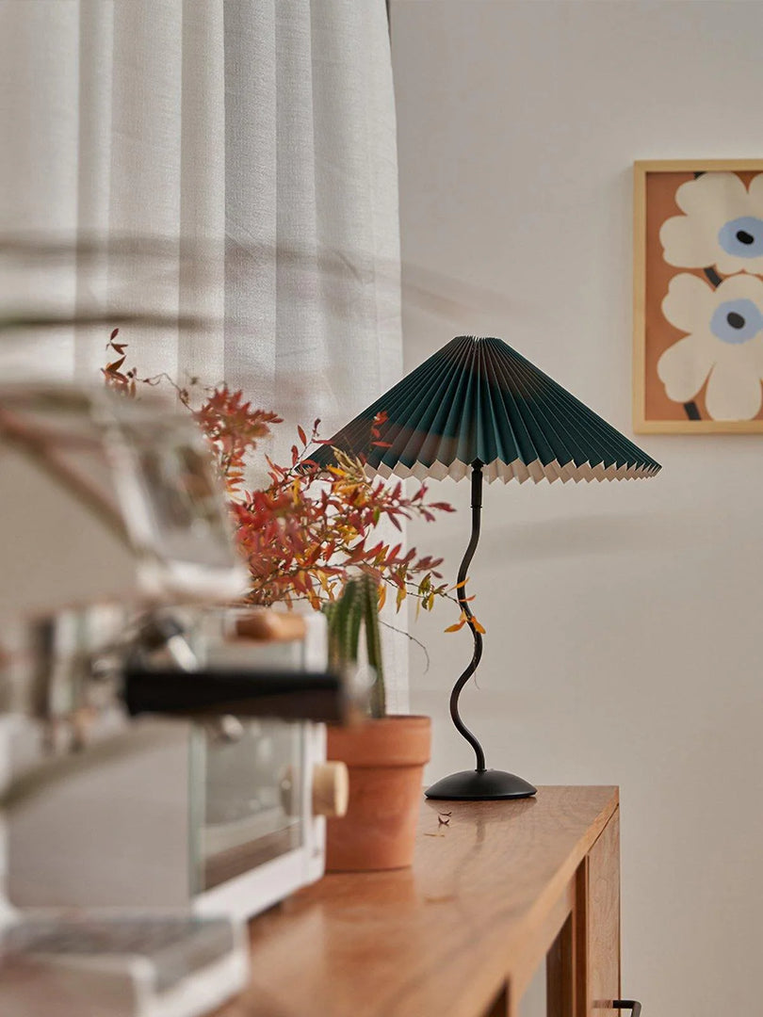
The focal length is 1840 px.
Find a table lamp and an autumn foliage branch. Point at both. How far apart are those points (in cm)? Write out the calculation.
Table lamp: pixel (491, 445), depth: about 208.8 cm
Autumn foliage branch: pixel (304, 507), depth: about 161.6 cm
Offset across the image: about 20.3 cm
Depth offset = 208.8 - 161.6 = 47.2 cm
Straight-line distance = sqrt(offset across the image^2 + depth offset^2) = sqrt(20.3^2 + 47.2^2) = 51.4 cm
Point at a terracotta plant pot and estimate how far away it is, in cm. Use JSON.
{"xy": [379, 792], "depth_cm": 157.7}
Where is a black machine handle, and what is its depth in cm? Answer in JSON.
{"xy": [236, 694], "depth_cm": 104.1}
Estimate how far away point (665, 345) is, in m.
2.96
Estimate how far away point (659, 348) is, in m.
2.96
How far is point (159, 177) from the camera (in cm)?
192.7
